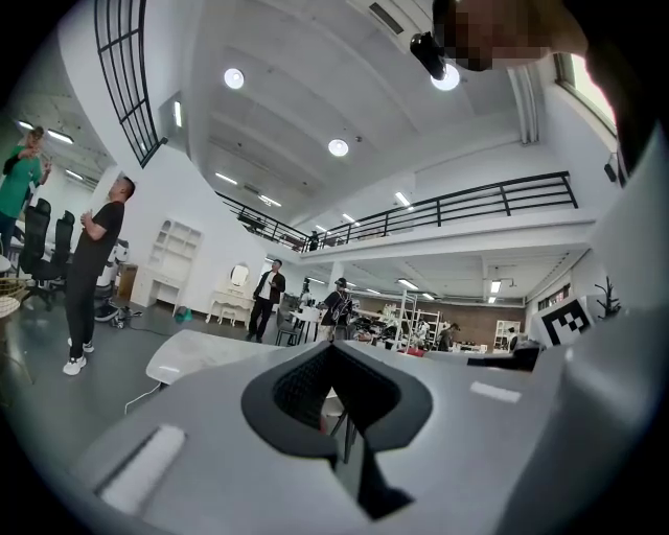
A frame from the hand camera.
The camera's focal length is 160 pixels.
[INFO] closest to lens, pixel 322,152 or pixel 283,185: pixel 322,152
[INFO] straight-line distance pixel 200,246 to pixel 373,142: 5.95 metres
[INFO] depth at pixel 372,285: 6.63 metres
